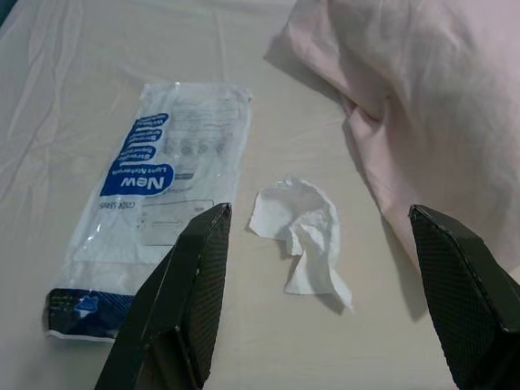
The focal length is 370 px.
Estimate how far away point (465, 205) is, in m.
0.319
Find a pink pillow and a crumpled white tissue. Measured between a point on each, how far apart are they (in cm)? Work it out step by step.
Pink pillow: at (454, 99), depth ≈ 33.3 cm
Crumpled white tissue: at (301, 241), depth ≈ 35.4 cm
Gap across the image ≈ 18.8 cm
Depth gap = 35.4 - 33.3 = 2.1 cm
Distance = √(gap across the image² + depth gap²) = √(18.8² + 2.1²) = 18.9 cm
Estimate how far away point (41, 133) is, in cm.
49.9
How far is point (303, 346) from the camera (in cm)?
33.1
